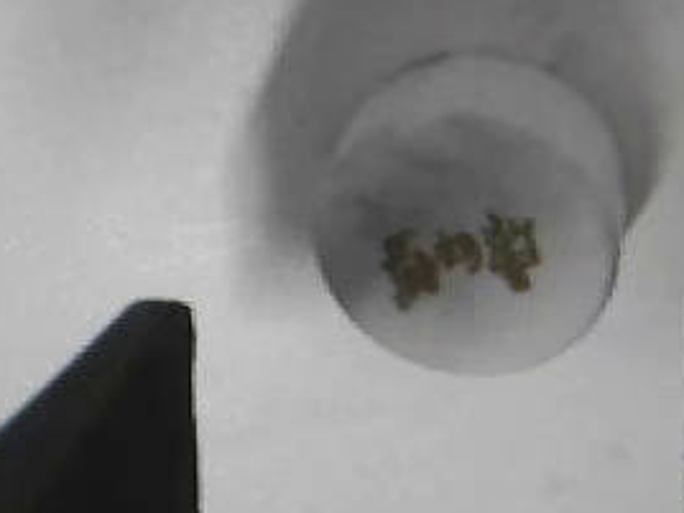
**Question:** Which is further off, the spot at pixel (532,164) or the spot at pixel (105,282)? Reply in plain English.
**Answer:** Farther: the spot at pixel (105,282)

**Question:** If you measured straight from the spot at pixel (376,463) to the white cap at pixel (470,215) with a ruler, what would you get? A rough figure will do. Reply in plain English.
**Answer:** Estimated: 0.04m.

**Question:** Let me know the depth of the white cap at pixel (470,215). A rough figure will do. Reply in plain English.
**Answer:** It's roughly 0.11m from the lens.

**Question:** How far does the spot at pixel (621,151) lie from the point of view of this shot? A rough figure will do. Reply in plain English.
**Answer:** 0.11m.

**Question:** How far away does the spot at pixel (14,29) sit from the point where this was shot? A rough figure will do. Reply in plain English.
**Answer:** Approximately 0.12m.

